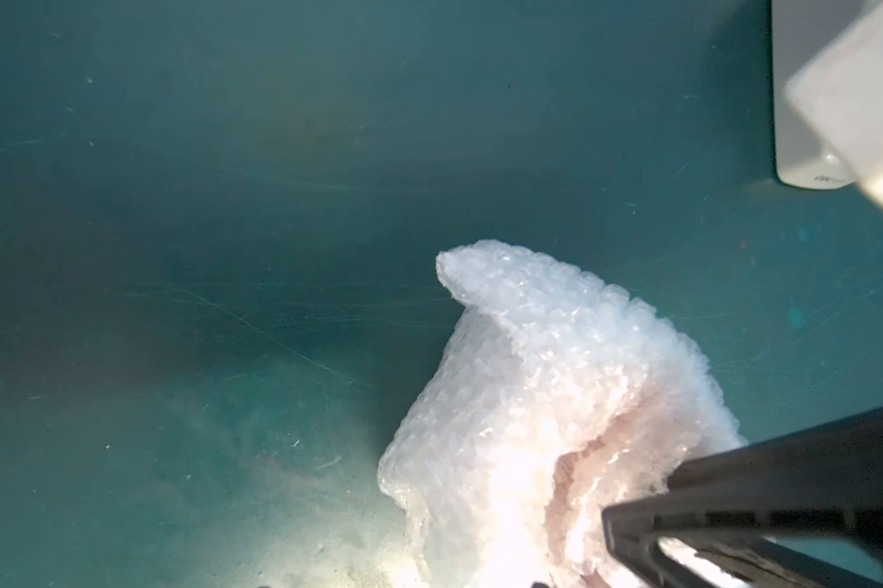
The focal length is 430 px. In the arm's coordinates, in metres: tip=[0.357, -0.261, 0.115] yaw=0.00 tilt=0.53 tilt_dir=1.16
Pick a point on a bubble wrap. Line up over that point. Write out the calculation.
Bubble wrap: pixel (571, 396)
Going straight down, the gripper lands at: (354, 449)
Error right in the image ≈ 0.052 m
Error up in the image ≈ 0.033 m
Image right, in the arm's axes = (cos(yaw), sin(yaw)) = (cos(0.00), sin(0.00)) = (1.000, 0.000)
Image up, in the arm's axes = (-sin(yaw), cos(yaw)) = (0.000, 1.000)
Move = error right × image right + error up × image up = 0.052 × (1.000, 0.000) + 0.033 × (0.000, 1.000) = (0.052, 0.033) m
New position = tip + move = (0.357, -0.261) + (0.052, 0.033) = (0.409, -0.228) m
Distance to move = √(0.052² + 0.033²) = 0.062 m
Already lined up (within 0.02 m)? 0.062 ≥ 0.02, so no
